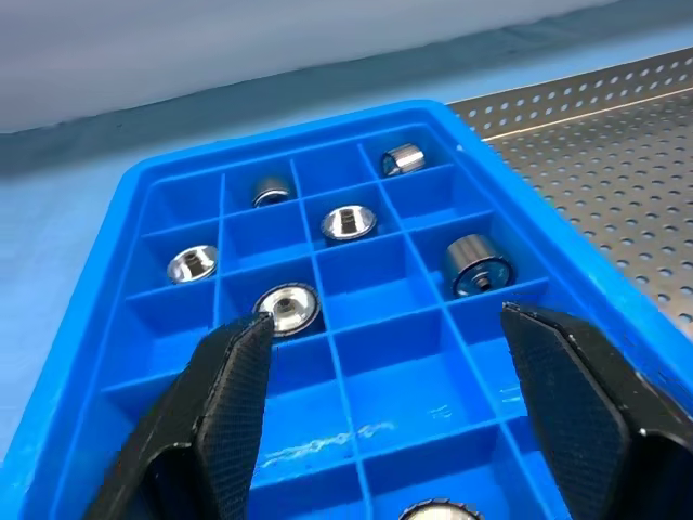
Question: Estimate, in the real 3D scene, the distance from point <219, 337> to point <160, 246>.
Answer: roughly 22.5 centimetres

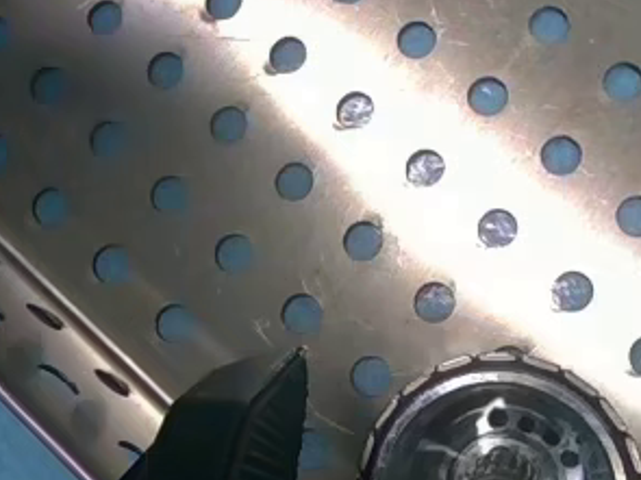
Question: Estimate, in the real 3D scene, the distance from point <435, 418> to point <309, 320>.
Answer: roughly 2.8 centimetres

